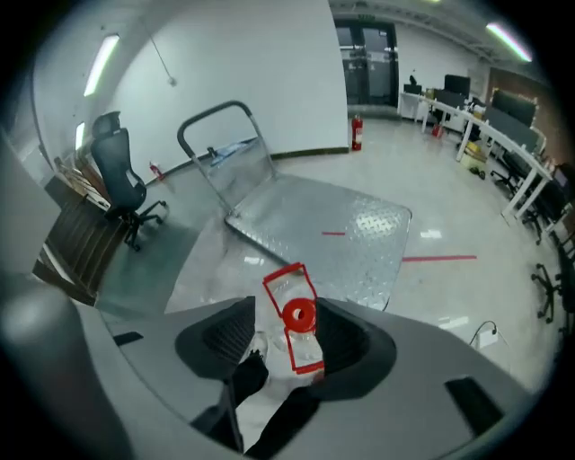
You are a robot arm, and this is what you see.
600 mm: is the surface at (323, 206) farther than that from the camera? Return a boolean.
Answer: True
Of the surface at (204, 197) and the surface at (346, 262), which is a longer way from the camera?
Answer: The surface at (204, 197)
Which of these is closer to the viewer: the surface at (245, 124) or the surface at (358, 179)?
Answer: The surface at (358, 179)
